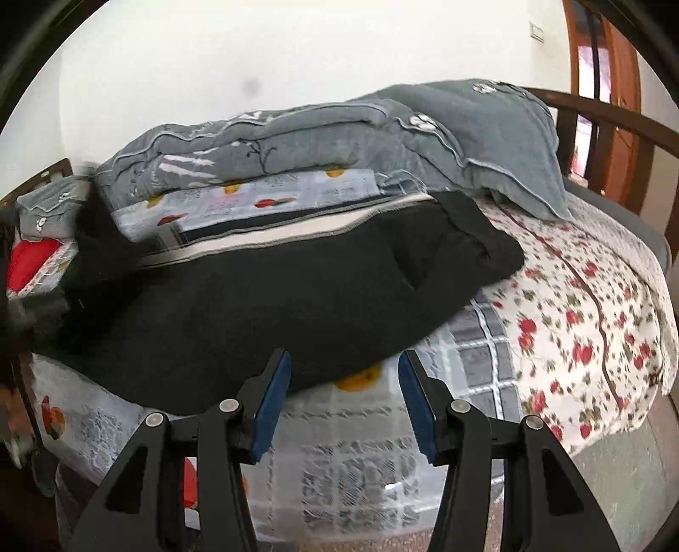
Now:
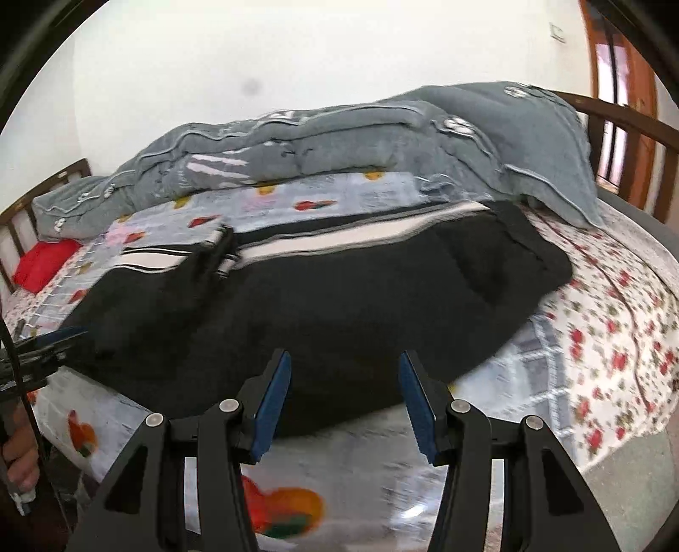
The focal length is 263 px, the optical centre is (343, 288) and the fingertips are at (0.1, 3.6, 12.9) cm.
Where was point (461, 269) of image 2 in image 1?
[396, 258]
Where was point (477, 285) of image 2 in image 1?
[411, 273]
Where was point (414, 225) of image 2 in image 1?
[359, 217]
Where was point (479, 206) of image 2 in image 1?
[424, 197]
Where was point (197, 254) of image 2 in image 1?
[148, 250]
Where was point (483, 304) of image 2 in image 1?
[415, 291]
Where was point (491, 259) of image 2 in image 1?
[430, 247]
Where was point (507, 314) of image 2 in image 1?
[438, 301]
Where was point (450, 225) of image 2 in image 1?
[391, 215]
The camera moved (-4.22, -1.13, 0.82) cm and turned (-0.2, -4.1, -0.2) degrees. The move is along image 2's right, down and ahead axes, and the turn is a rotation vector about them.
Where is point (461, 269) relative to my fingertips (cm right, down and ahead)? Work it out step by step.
Match in image 1: (396, 258)
Lens distortion: too large to triangulate
Depth ≈ 22.7 cm
Right of the camera ≈ 10.9 cm
Down from the camera ≈ -1.8 cm
Offset = (right, down, depth) - fingertips = (10.9, -1.8, 22.7) - (0.1, 3.6, 12.9) = (10.8, -5.4, 9.8) cm
Is that point where the fingertips would close? no
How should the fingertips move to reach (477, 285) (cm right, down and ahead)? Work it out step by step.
Match in image 1: (411, 273)
Lens distortion: too large to triangulate
Depth ≈ 20.7 cm
Right of the camera ≈ 11.5 cm
Down from the camera ≈ -0.3 cm
Offset = (right, down, depth) - fingertips = (11.5, -0.3, 20.7) - (0.1, 3.6, 12.9) = (11.4, -3.9, 7.8) cm
Is that point where the fingertips would close? no
